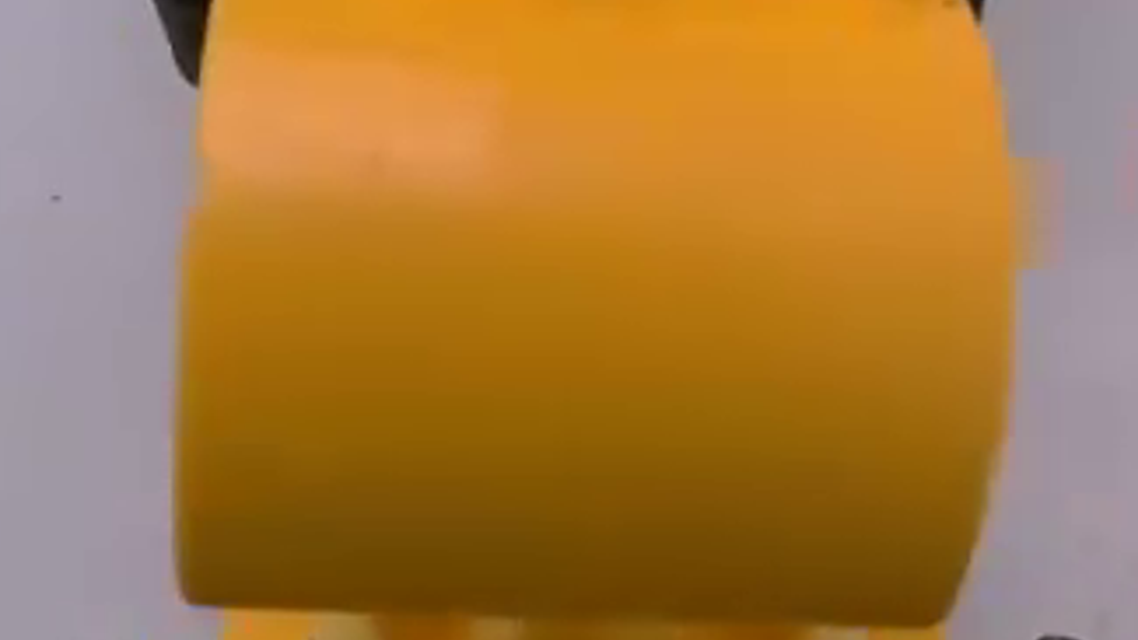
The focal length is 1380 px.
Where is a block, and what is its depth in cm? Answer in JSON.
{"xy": [604, 246], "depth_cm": 5.2}
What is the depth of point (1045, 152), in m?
0.157
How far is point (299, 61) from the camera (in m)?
0.053
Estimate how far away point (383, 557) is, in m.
0.055
